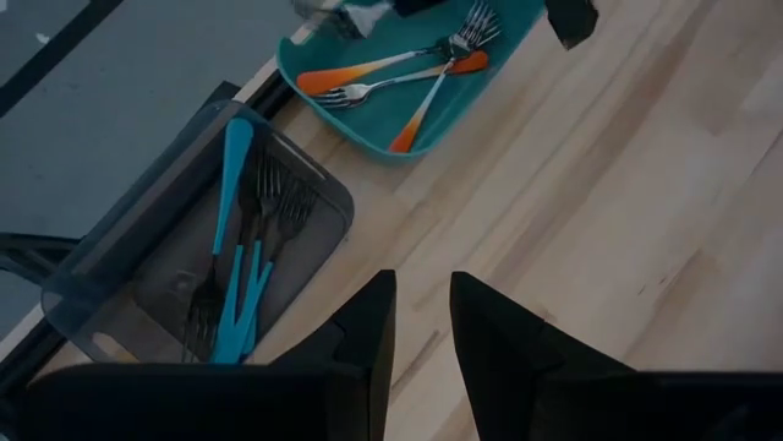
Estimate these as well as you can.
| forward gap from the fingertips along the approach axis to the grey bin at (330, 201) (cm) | 24.6 |
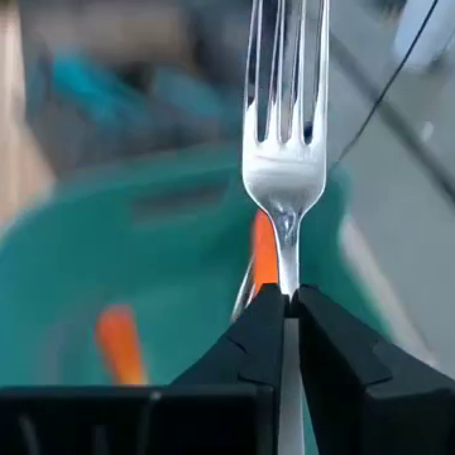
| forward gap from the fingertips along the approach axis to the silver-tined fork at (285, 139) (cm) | 1.5 |
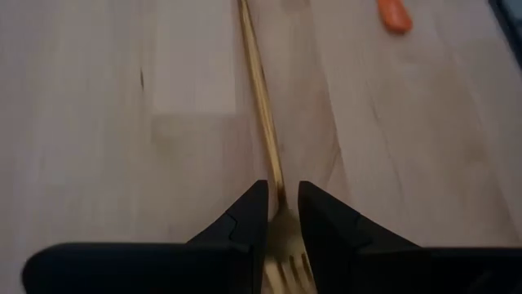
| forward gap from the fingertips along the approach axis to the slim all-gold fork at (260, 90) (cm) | 4.5 |
